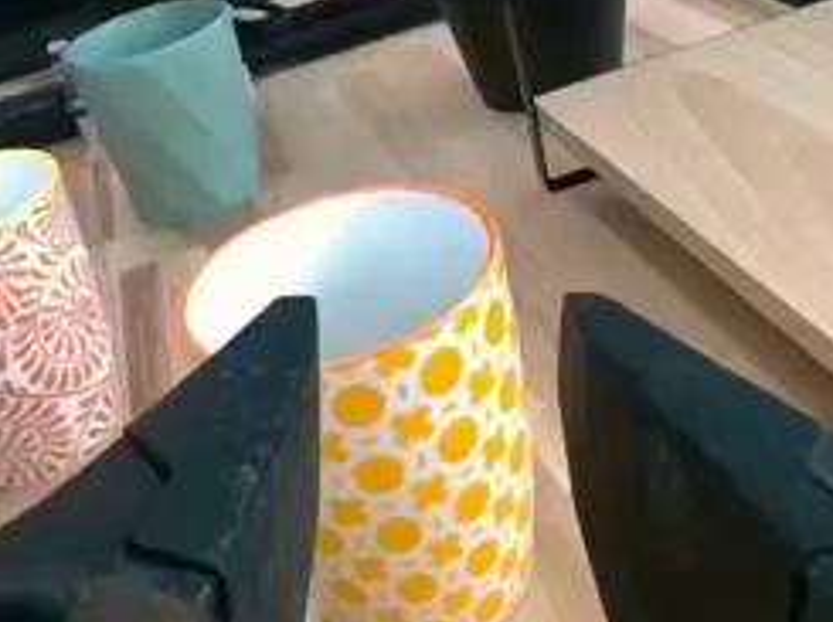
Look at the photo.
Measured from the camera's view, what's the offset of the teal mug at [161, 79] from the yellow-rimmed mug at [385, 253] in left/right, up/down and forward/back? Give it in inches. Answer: 3.9 to the left, 2.5 up, 9.4 forward
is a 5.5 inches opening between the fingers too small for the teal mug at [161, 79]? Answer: No
